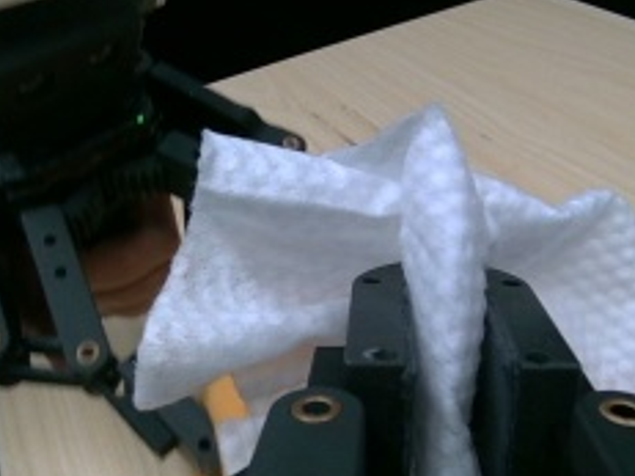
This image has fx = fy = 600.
1. Estimate the camera's range to the tissue at (276, 271). I need it in centimetres.
11.4 centimeters
2. From this vantage point, how far off is pixel (413, 441), in centimetres?
8.4 centimeters
3. What's the spatial distance between the tissue at (276, 271) and pixel (15, 463), in centimetres?
21.9 centimeters
4. please estimate depth for pixel (273, 70)
I need it in centimetres.
56.2 centimeters
